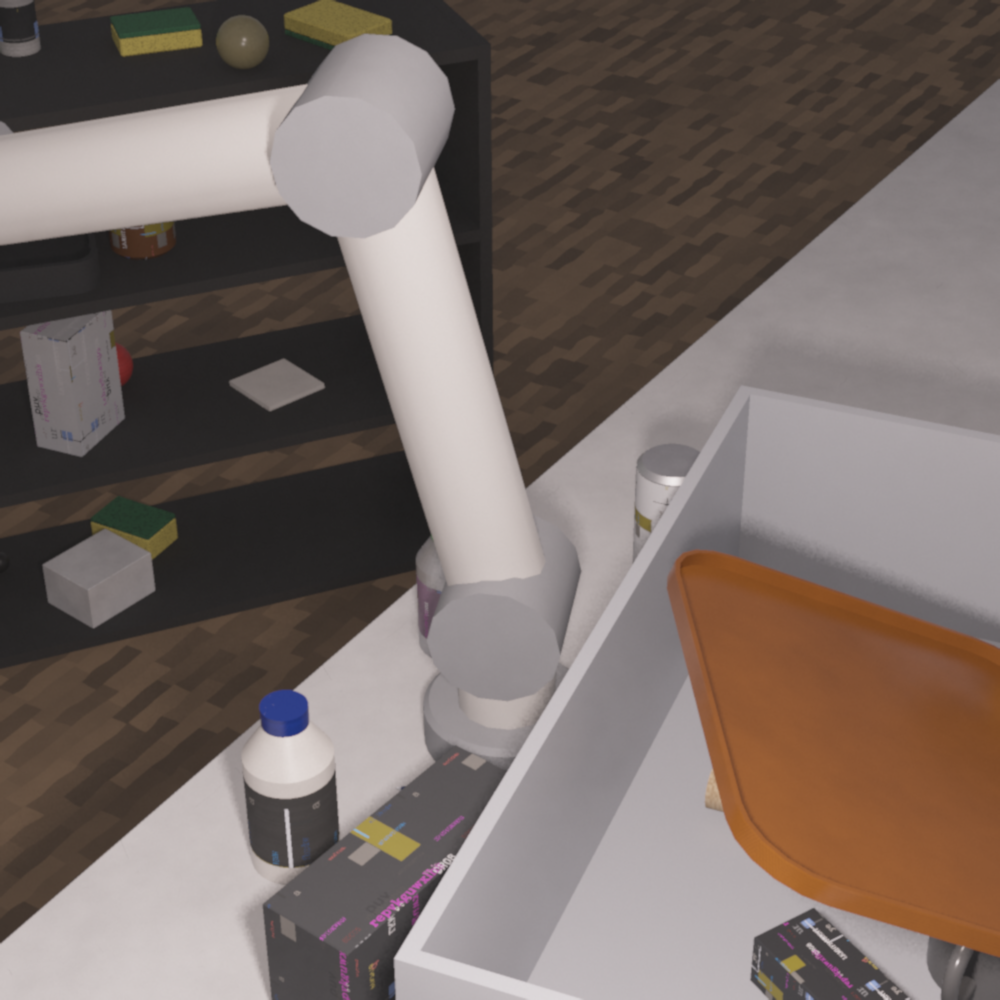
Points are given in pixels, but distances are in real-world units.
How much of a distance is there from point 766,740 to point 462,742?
12.20 inches

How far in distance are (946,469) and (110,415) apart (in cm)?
129.1

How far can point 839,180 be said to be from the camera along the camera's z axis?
11.862 ft

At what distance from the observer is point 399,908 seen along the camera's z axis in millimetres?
1153

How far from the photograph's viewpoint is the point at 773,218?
349.1cm

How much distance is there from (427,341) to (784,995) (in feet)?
1.43

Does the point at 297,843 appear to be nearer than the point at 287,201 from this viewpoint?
No

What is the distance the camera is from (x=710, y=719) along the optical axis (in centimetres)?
108.2

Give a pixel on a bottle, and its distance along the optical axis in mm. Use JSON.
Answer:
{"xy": [289, 788], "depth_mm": 1251}

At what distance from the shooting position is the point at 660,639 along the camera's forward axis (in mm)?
1362

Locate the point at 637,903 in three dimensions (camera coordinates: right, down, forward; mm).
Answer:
(86, 251, 1277)

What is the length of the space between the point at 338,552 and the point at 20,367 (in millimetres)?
722

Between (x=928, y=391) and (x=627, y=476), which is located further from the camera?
(x=928, y=391)

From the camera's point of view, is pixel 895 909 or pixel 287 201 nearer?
pixel 895 909

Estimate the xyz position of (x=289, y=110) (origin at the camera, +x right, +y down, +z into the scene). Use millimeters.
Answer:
(-119, -221, 1163)

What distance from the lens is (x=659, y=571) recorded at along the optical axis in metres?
1.32

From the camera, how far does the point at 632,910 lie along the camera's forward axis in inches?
50.07

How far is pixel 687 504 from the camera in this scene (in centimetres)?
135.5
